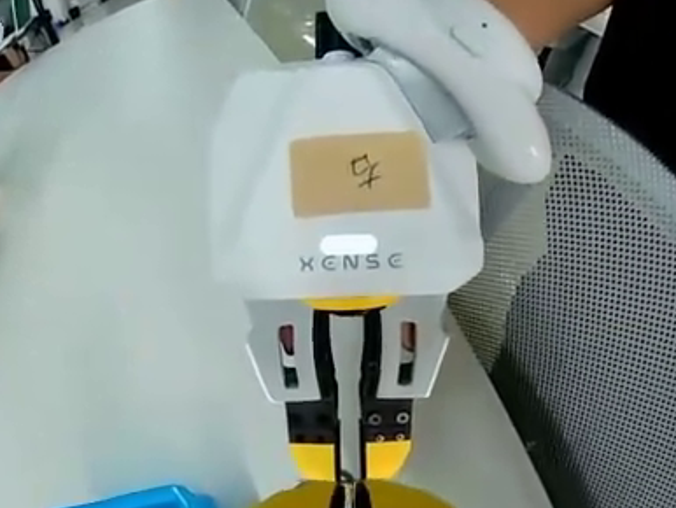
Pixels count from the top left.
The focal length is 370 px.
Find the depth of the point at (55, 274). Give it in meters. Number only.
0.295
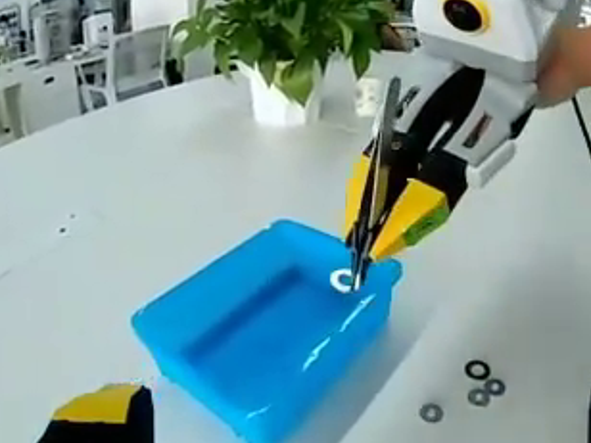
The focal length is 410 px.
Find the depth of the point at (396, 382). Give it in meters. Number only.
0.260
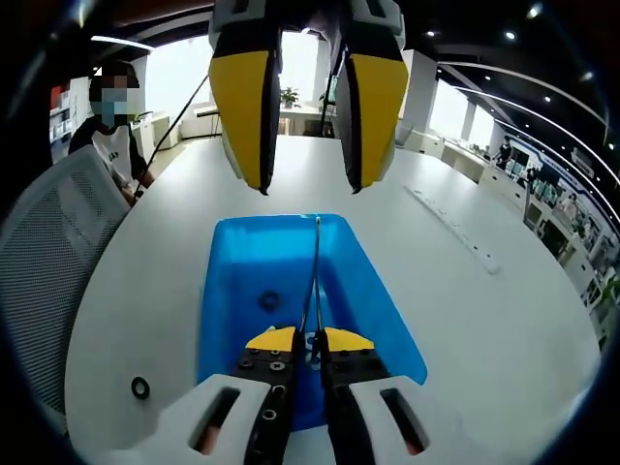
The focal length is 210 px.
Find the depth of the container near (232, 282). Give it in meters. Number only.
0.182
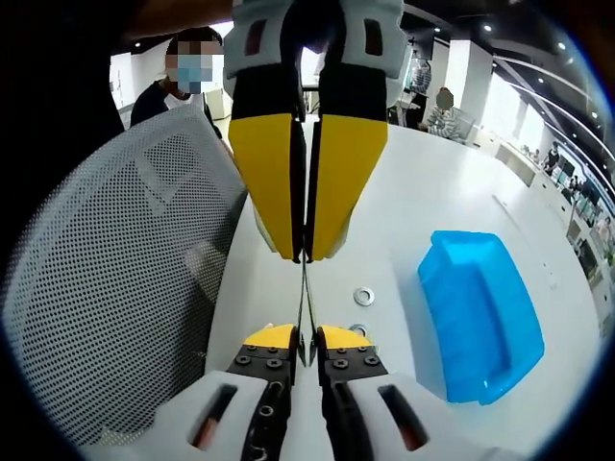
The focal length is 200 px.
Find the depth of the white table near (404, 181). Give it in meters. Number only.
0.337
